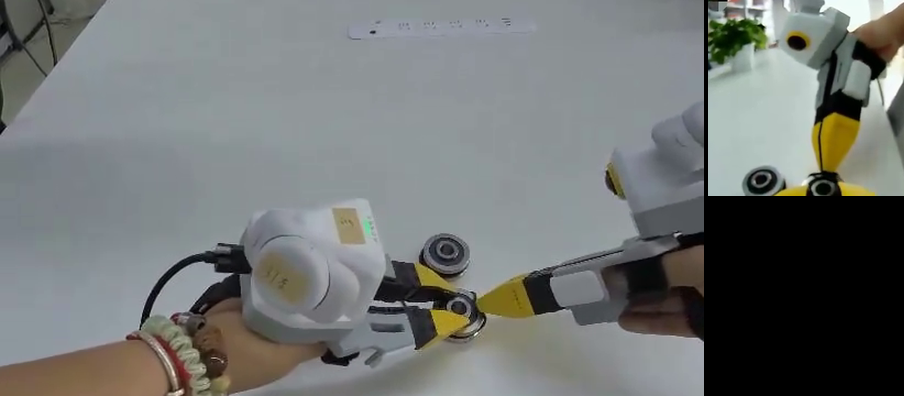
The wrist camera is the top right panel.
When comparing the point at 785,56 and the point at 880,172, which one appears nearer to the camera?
the point at 880,172

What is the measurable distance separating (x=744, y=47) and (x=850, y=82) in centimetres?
72.8

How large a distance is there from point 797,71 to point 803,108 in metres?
0.314

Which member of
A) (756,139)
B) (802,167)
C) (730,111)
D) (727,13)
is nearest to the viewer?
(802,167)

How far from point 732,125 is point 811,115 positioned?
0.486ft

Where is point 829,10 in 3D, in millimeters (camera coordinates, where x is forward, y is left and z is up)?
(162, -25, 101)

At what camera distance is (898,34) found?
0.620 feet

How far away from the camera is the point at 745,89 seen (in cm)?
46.8

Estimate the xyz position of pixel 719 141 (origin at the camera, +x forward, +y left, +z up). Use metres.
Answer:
(0.229, 0.144, -0.068)

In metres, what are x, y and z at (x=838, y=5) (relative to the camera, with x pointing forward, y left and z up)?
(4.401, -0.953, 2.964)

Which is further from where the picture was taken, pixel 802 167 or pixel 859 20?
pixel 859 20

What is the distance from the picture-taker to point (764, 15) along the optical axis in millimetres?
4029

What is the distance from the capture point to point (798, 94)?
367mm

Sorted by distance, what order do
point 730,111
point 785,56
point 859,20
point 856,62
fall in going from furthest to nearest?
point 859,20
point 785,56
point 730,111
point 856,62

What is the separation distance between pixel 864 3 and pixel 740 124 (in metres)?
5.355

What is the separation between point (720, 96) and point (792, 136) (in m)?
0.343

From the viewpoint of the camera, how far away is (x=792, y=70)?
602mm

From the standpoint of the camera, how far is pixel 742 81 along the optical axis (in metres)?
0.568

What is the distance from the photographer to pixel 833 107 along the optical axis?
131 mm

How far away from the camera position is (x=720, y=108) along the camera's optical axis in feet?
1.172

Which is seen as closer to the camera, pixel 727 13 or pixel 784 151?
pixel 784 151

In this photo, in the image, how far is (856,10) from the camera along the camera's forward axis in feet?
14.231

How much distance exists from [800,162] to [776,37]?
5.133 metres
